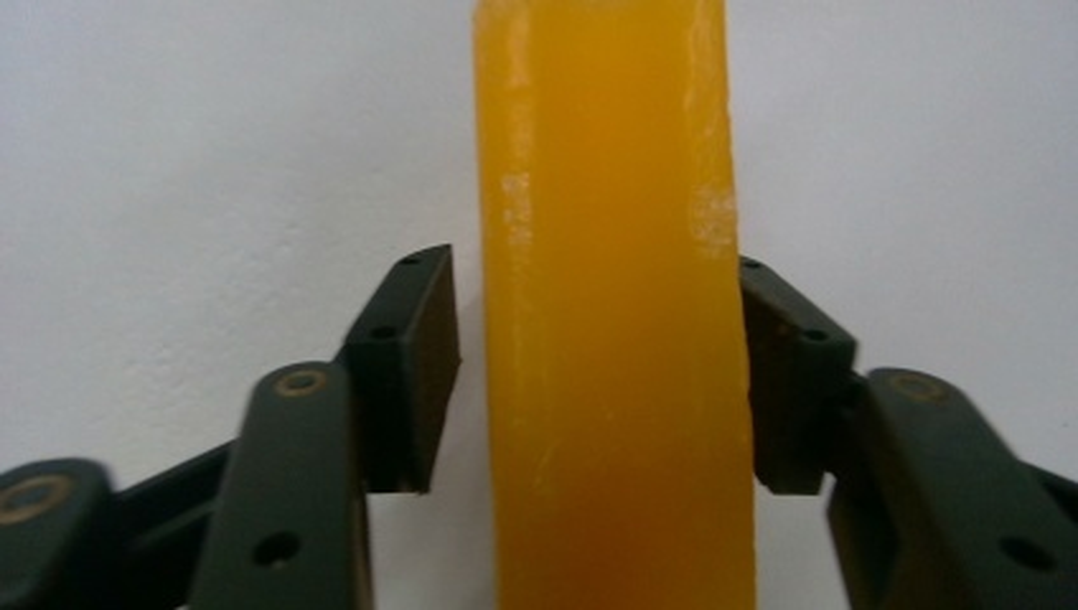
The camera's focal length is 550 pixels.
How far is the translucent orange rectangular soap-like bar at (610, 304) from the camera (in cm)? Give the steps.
Actual span ~ 3.4 cm
Opposite edges: (485, 310), (739, 299)
Apparent span = sqrt((739 - 485)**2 + (310 - 299)**2) = 254 px
Distance from the camera = focal length * actual span / apparent span = 550 * 3.4 / 254 = 7.4 cm
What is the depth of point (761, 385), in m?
0.08
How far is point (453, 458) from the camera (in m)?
0.13
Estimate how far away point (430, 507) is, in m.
0.13
